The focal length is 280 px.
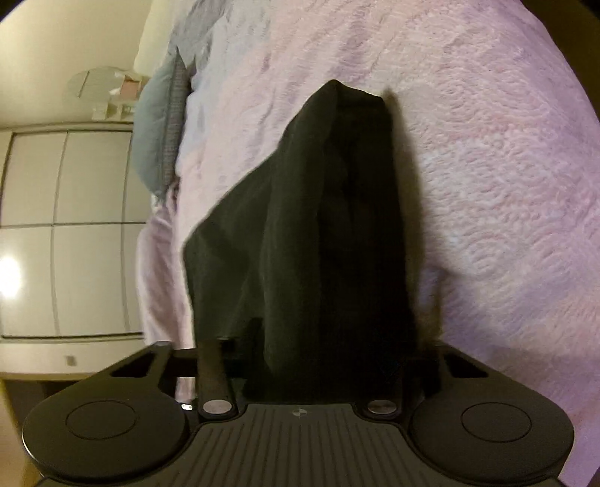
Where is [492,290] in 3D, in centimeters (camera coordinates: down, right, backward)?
(1.2, 7.6, -8.8)

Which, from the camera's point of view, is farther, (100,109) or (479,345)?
(100,109)

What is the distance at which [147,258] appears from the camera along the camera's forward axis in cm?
70.6

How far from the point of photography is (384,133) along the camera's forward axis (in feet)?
0.39

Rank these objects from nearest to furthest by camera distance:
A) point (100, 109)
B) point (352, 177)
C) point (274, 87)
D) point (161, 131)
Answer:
point (352, 177), point (274, 87), point (161, 131), point (100, 109)

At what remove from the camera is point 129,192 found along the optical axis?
1.84 meters

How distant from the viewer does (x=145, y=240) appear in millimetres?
728

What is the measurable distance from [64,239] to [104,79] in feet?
3.90

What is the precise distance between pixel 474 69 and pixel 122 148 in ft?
7.86

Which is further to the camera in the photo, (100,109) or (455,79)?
(100,109)

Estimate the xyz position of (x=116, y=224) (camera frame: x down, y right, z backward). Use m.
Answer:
(-0.262, -1.360, -1.781)

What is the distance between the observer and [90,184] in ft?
5.41

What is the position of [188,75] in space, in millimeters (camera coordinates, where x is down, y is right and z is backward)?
(-499, -293, -598)

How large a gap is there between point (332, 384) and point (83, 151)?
7.961ft

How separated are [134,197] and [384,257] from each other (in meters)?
2.23

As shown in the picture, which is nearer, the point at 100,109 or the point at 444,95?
the point at 444,95

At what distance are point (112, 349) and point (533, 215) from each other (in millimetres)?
2305

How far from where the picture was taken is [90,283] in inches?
65.01

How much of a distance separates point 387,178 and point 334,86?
0.05 metres

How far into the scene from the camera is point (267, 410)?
5.8cm

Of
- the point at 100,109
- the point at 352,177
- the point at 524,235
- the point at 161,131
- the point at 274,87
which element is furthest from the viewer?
the point at 100,109

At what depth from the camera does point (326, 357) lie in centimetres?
8.9

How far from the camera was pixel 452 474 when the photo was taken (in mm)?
34
